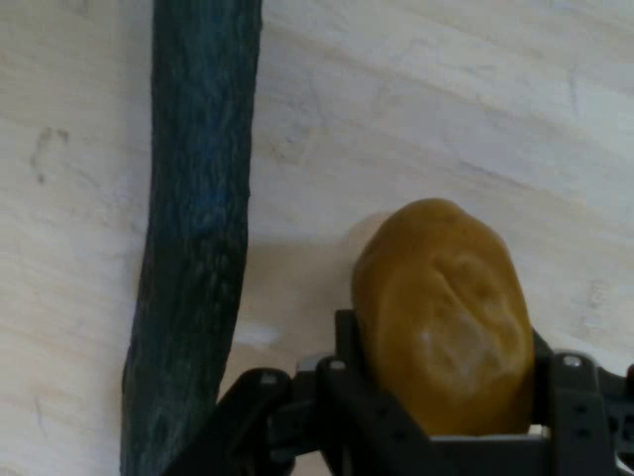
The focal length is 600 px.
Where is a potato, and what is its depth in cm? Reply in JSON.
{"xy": [446, 329], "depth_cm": 13.9}
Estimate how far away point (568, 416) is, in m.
0.109
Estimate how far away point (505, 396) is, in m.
0.138
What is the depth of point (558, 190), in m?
0.238
